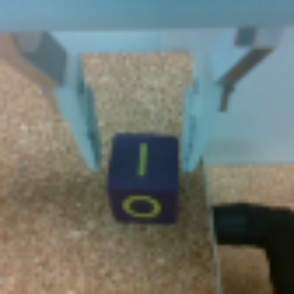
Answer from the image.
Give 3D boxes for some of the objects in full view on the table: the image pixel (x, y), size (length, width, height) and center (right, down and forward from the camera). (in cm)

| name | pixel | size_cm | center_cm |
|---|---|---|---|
| dark blue cube | [141, 169] | [3.5, 3.3, 4.1] | [-0.1, 1.8, 19.9] |

